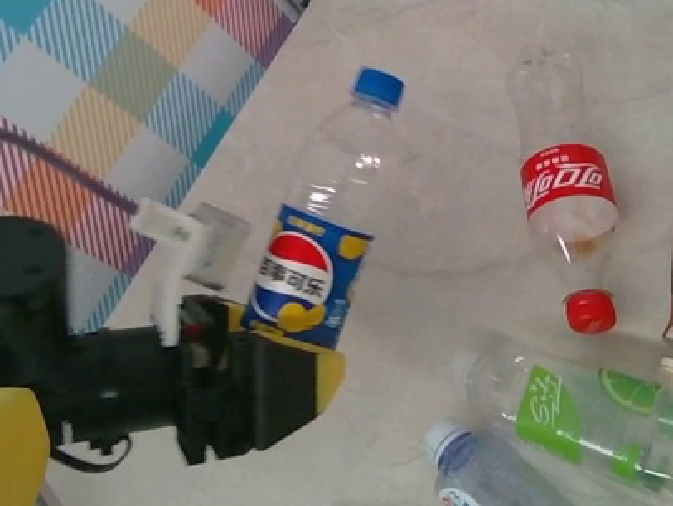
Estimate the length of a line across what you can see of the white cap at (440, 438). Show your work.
Real span ≈ 2.6 cm
Endpoints: (428, 452), (455, 423)
Span in pixels = √((455 - 428)² + (452 - 423)²) = 40 px
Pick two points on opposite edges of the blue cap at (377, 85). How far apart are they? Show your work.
Real span ≈ 3.0 cm
Endpoints: (358, 79), (402, 94)
Span in pixels = √((402 - 358)² + (94 - 79)²) = 46 px
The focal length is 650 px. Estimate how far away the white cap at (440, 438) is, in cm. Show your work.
Depth = focal length · real span / span in pixels = 650 · 2.6 / 40 = 42.2 cm
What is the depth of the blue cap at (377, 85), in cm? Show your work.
Depth = focal length · real span / span in pixels = 650 · 3.0 / 46 = 42.4 cm
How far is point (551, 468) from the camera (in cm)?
41.4
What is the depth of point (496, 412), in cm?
40.7
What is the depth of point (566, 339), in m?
0.453
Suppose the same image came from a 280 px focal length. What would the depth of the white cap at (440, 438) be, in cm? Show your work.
Depth = focal length · real span / span in pixels = 280 · 2.6 / 40 = 18.2 cm
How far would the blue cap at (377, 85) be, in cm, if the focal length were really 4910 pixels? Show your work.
Depth = focal length · real span / span in pixels = 4910 · 3.0 / 46 = 320.2 cm
